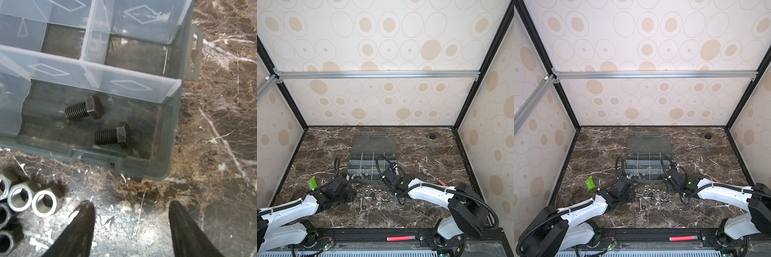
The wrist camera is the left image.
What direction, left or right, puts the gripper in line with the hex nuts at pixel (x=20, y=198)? Left.
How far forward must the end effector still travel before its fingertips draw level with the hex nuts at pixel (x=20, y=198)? Approximately 39 mm.
